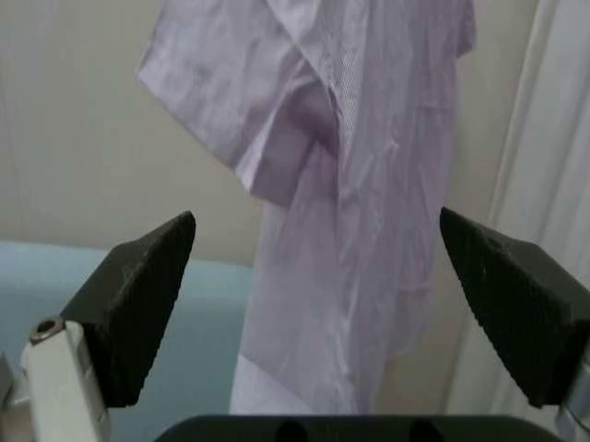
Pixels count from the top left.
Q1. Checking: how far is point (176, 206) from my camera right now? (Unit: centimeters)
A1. 62.5 cm

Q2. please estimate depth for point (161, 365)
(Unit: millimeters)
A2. 584 mm

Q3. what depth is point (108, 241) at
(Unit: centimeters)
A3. 63.4 cm

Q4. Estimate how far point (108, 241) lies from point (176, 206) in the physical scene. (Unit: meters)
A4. 0.161 m

